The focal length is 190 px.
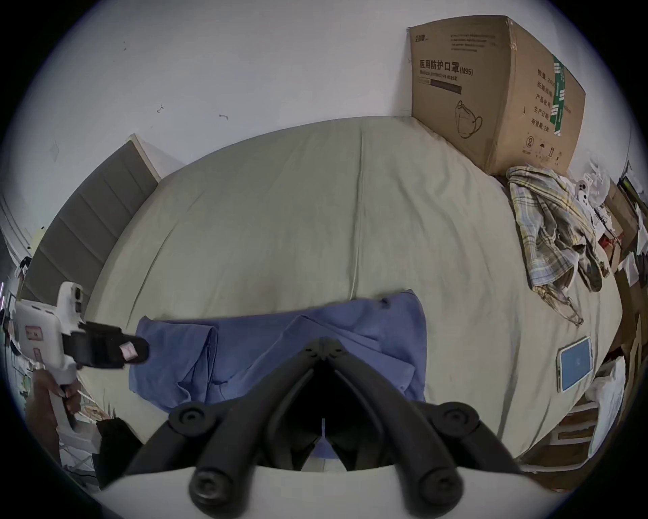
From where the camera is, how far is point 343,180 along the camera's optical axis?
40.8 cm

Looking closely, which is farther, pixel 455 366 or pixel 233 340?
pixel 233 340

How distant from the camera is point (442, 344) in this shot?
189mm

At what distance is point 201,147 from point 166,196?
0.392 meters

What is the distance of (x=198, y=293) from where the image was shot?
0.942 feet

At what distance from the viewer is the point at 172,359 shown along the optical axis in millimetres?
212

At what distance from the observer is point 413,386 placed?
16.3 centimetres

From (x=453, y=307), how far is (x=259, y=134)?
105.3 centimetres

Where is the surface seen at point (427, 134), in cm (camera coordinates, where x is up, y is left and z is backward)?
(47.2, -39.0, -55.6)

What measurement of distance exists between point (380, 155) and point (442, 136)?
0.372m

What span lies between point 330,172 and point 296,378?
45.6cm

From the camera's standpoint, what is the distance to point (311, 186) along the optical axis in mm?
412

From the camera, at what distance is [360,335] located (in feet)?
0.656

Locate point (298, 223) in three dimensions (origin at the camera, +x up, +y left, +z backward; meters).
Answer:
(0.066, 0.046, -0.344)

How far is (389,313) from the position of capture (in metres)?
0.213

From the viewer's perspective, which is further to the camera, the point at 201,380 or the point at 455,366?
the point at 201,380

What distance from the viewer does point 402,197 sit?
347 mm

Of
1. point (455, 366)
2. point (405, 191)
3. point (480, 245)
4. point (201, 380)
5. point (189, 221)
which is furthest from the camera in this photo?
point (189, 221)

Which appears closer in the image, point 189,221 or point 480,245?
point 480,245

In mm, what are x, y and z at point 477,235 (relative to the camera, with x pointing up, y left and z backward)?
(43, -273, -269)

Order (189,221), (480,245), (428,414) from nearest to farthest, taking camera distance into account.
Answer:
1. (428,414)
2. (480,245)
3. (189,221)

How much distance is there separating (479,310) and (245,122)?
1.112 m

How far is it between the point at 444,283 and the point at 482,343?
0.328 feet
